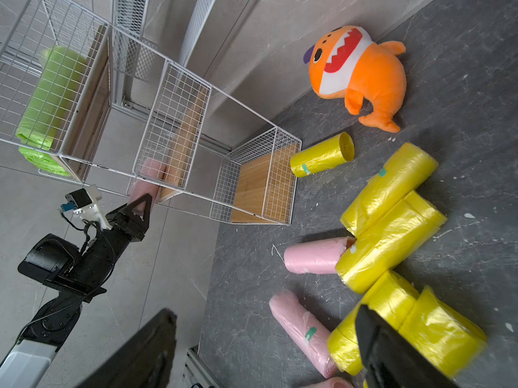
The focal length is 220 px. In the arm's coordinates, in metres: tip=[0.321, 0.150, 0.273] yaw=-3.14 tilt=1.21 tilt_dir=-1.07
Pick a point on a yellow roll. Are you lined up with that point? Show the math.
Yellow roll: pixel (332, 152)
Going straight down, the gripper lands at: (444, 323)
Offset right in the picture ~ -0.092 m
Offset up in the picture ~ 0.252 m
Picture right, in the arm's axes = (cos(yaw), sin(yaw)) = (cos(-3.14), sin(-3.14)) = (-1.000, -0.002)
Picture up, in the arm's axes = (-sin(yaw), cos(yaw)) = (0.002, -1.000)
Move = offset right * picture right + offset up * picture up = -0.092 * (-1.000, -0.002) + 0.252 * (0.002, -1.000) = (0.093, -0.252) m
Goal = tip + move = (0.321, 0.150) + (0.093, -0.252) = (0.414, -0.102) m
Length of the move = sqrt(0.093**2 + (-0.252)**2) = 0.269 m
Lined up (within 0.02 m)? 0.269 >= 0.02, so no
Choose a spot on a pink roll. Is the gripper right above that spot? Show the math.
Pink roll: pixel (306, 330)
Going straight down, the gripper lands at: (444, 323)
Offset right in the picture ~ -0.189 m
Offset up in the picture ~ -0.010 m
Picture right, in the arm's axes = (cos(yaw), sin(yaw)) = (cos(-3.14), sin(-3.14)) = (-1.000, -0.002)
Picture up, in the arm's axes = (-sin(yaw), cos(yaw)) = (0.002, -1.000)
Move = offset right * picture right + offset up * picture up = -0.189 * (-1.000, -0.002) + (-0.010) * (0.002, -1.000) = (0.189, 0.010) m
Goal = tip + move = (0.321, 0.150) + (0.189, 0.010) = (0.510, 0.160) m
Length of the move = sqrt(0.189**2 + 0.010**2) = 0.189 m
Lined up (within 0.02 m)? 0.189 >= 0.02, so no
